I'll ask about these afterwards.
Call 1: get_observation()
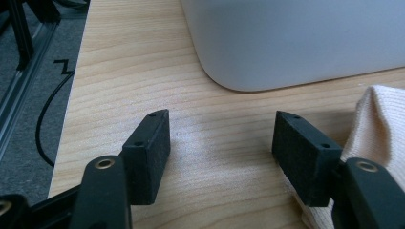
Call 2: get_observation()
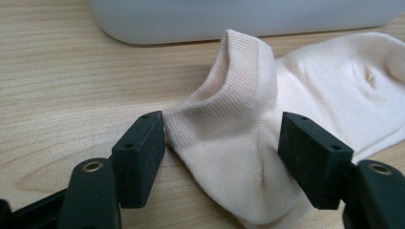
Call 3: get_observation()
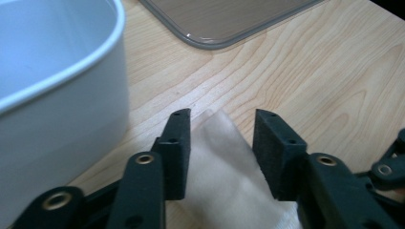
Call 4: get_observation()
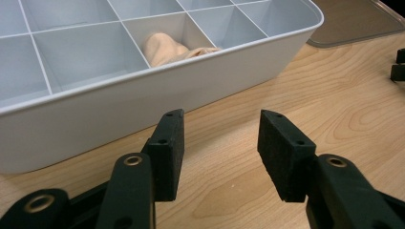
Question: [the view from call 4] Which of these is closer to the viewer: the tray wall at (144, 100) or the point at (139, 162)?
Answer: The point at (139, 162), it seems.

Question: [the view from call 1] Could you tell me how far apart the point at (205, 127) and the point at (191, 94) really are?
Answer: About 23 mm.

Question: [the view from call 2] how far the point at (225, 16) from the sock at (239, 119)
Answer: Close to 78 mm.

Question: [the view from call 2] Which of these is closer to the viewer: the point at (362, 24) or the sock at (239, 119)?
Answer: The sock at (239, 119).

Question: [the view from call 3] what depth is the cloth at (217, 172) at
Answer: Roughly 116 mm from the viewpoint.

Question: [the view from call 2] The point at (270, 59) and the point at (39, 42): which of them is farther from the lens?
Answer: It's the point at (39, 42).

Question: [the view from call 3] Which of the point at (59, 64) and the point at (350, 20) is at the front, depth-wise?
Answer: Closer: the point at (59, 64)

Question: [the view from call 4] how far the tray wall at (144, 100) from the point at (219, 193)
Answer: My estimate is 94 mm.

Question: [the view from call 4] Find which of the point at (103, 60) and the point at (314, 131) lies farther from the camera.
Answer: The point at (314, 131) is further away.

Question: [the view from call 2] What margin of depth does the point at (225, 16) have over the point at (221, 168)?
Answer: That's about 43 mm.

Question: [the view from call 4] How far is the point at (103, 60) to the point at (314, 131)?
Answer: Just about 225 mm.

